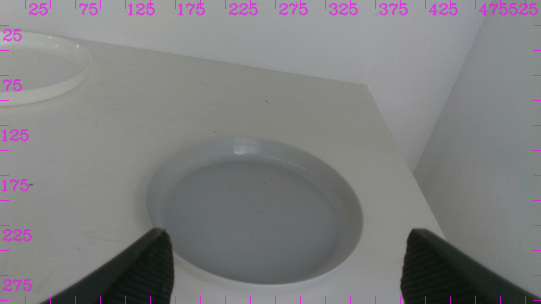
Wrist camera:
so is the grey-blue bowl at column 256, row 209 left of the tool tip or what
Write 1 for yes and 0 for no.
1

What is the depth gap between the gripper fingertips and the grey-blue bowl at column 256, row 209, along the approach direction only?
8.0 inches

